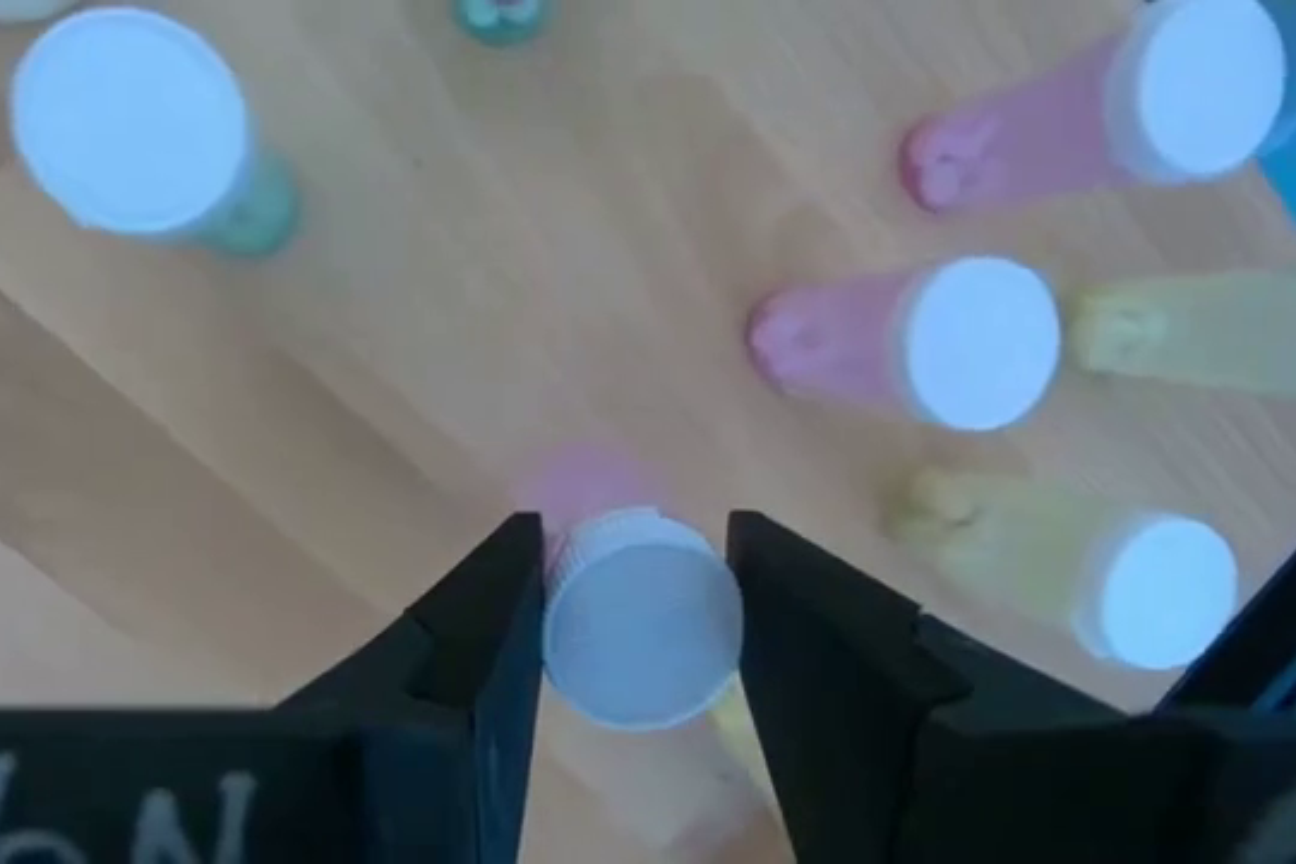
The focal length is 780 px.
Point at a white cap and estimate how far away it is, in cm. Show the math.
Location: (644, 608)
Edges: (643, 510), (643, 730)
Span in the image = 730 − 510 = 220 px
Real span ≈ 2.7 cm
Distance from the camera = focal length × real span ÷ span in the image = 780 × 2.7 ÷ 220 = 9.6 cm
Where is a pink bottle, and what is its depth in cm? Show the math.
Location: (927, 344)
Edges: (904, 274), (904, 416)
Span in the image = 416 − 274 = 142 px
Real span ≈ 2.2 cm
Distance from the camera = focal length × real span ÷ span in the image = 780 × 2.2 ÷ 142 = 12.1 cm
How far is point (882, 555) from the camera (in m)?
0.189
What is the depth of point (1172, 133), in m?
0.121
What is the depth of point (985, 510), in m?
0.165
